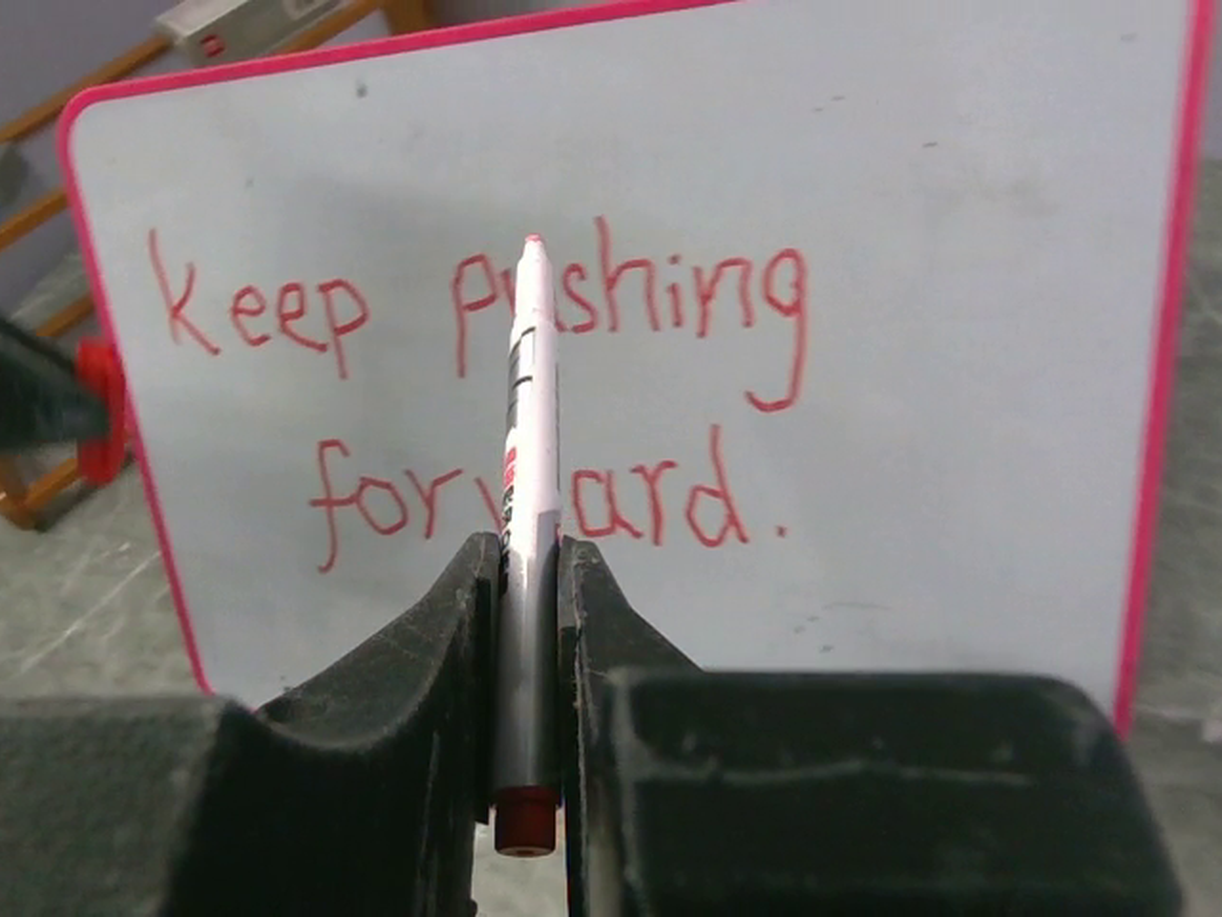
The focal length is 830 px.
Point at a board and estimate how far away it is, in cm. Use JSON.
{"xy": [850, 195], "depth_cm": 28.0}
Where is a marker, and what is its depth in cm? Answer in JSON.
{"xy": [524, 679], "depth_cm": 11.7}
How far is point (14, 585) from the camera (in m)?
0.547
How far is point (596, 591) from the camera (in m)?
0.116
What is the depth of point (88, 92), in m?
0.333
